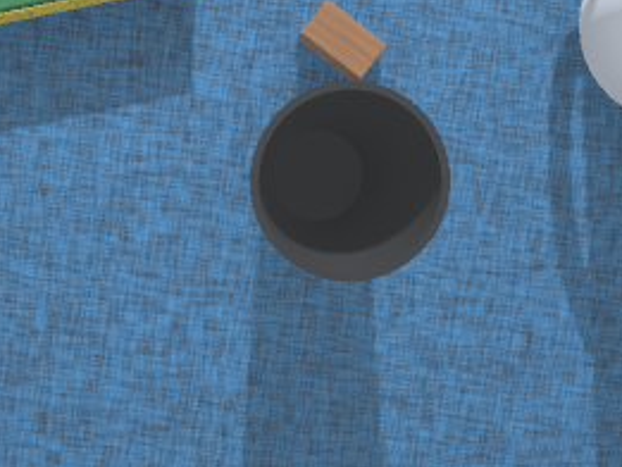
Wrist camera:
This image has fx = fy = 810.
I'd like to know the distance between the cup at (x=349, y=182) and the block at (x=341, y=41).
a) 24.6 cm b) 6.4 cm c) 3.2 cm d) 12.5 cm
b
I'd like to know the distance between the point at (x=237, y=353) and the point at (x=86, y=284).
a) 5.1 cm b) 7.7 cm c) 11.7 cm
b
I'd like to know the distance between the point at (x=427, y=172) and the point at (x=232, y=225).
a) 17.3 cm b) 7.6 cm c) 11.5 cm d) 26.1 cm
c
